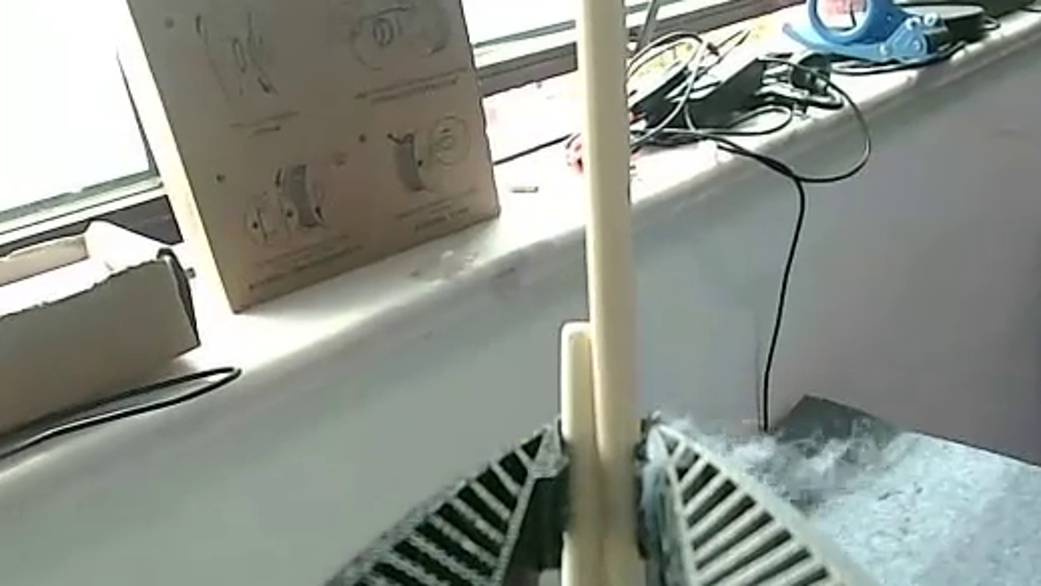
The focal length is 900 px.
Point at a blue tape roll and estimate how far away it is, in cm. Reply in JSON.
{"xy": [863, 13], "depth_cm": 88.0}
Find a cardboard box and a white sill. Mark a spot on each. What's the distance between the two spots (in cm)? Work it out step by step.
Cardboard box: at (307, 97), depth ≈ 50.2 cm
White sill: at (348, 328), depth ≈ 47.3 cm
Offset across the image ≈ 13.1 cm
Depth offset = 50.2 − 47.3 = 2.9 cm
Total distance = √(offset across the image² + depth offset²) = √(13.1² + 2.9²) = 13.4 cm
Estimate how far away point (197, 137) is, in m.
0.471
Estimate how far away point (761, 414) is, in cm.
79.6
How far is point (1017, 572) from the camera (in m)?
0.594
